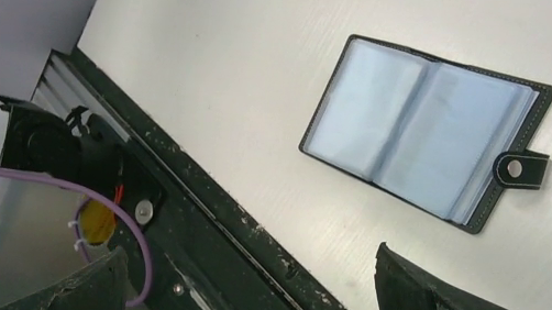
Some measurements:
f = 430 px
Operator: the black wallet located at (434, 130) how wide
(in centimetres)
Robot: 10.0
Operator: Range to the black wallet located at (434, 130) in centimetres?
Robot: 29.7
